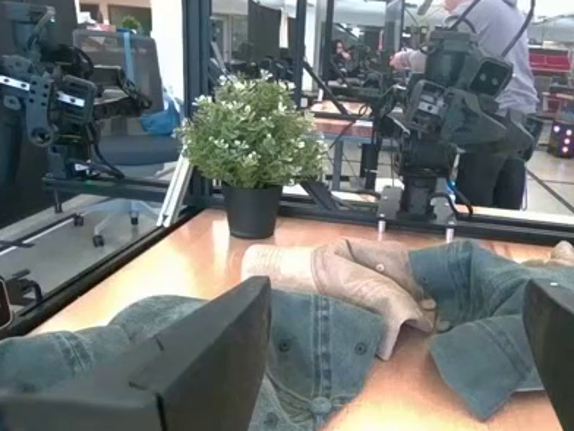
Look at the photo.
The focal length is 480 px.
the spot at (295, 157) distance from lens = 609 mm
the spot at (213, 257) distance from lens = 627 mm
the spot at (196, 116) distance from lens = 633 mm
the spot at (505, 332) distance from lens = 346 mm
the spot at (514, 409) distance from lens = 346 mm
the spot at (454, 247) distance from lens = 450 mm
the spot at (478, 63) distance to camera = 557 mm
